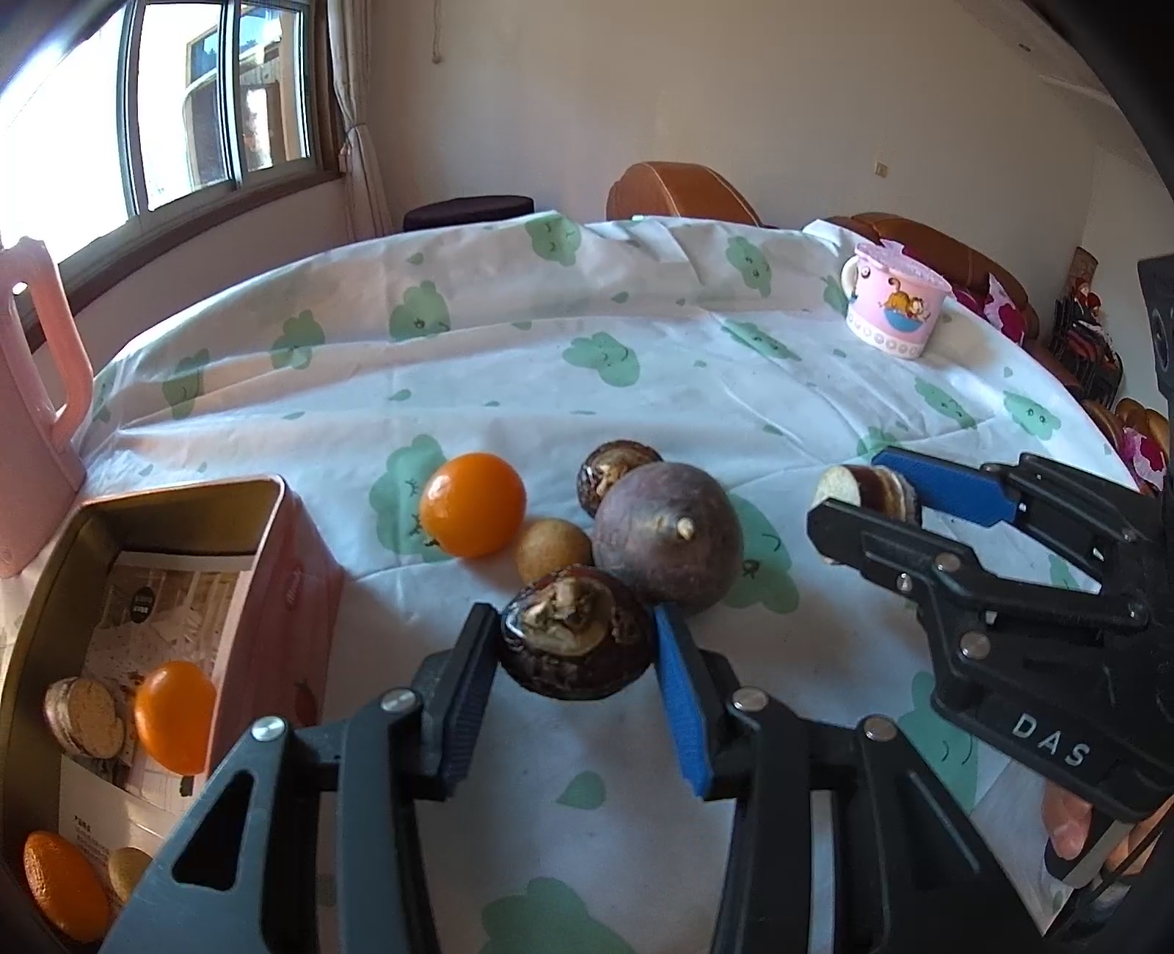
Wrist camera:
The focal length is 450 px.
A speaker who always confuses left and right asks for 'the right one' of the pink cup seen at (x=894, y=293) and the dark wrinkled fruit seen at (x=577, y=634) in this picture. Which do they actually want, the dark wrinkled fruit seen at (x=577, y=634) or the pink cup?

the dark wrinkled fruit

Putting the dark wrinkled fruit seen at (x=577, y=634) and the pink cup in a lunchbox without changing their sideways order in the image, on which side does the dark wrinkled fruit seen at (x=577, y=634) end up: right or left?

left

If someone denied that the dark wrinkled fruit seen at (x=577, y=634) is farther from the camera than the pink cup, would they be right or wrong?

right

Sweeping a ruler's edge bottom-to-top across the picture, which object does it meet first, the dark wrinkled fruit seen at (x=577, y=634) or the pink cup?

the dark wrinkled fruit

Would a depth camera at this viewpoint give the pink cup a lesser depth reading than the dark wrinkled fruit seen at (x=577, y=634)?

no

